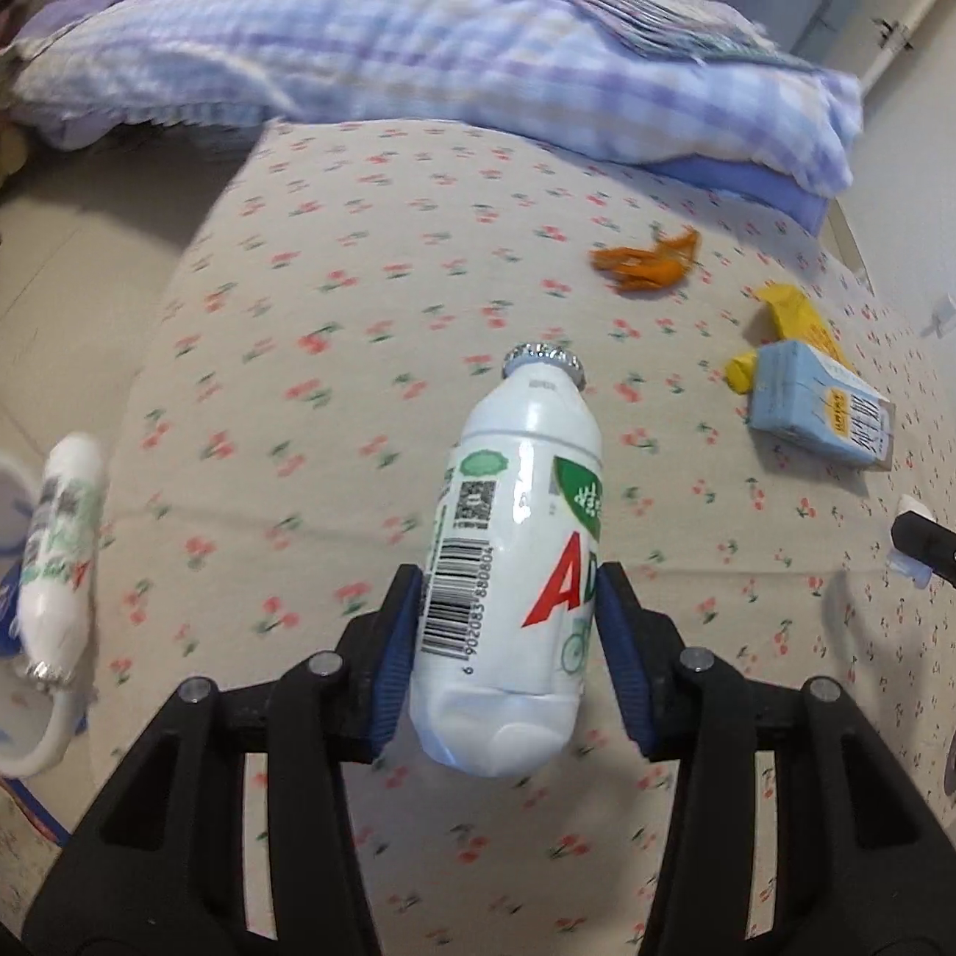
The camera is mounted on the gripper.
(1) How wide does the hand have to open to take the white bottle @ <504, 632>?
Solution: Somewhere near 1.6 in.
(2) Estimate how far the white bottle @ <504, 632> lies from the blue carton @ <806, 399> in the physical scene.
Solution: That's roughly 7.7 in.
